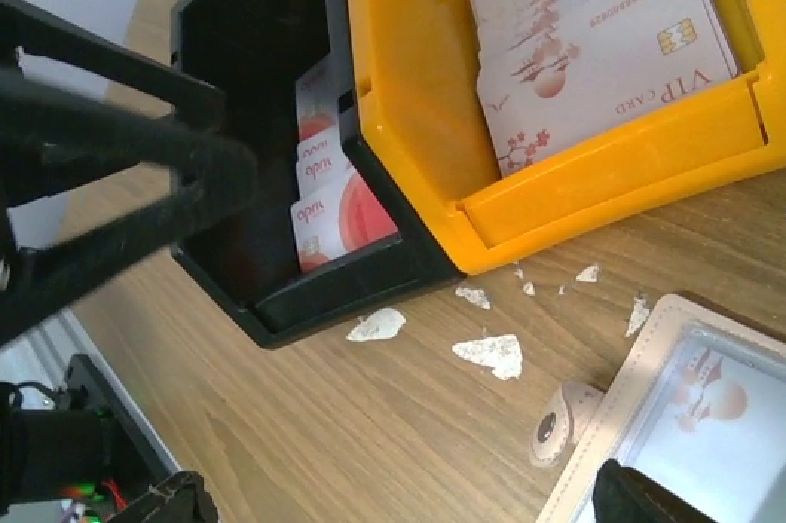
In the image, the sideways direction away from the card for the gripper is left.
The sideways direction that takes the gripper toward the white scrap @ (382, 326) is left.
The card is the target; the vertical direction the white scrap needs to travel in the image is up.
